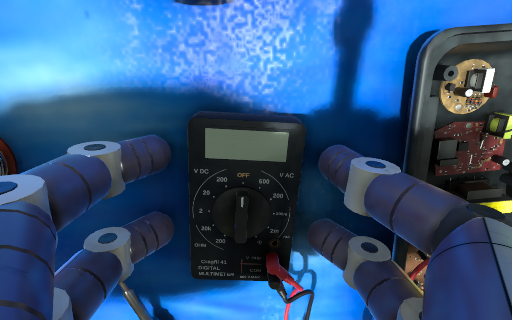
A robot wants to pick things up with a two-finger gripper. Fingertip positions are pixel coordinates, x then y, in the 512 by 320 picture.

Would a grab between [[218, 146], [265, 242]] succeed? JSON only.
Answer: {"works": false, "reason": "too_narrow"}

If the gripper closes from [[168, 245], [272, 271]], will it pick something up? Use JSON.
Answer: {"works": false, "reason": "off_balance"}

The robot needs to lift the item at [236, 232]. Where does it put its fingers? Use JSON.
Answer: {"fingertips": [[184, 197], [302, 199]]}

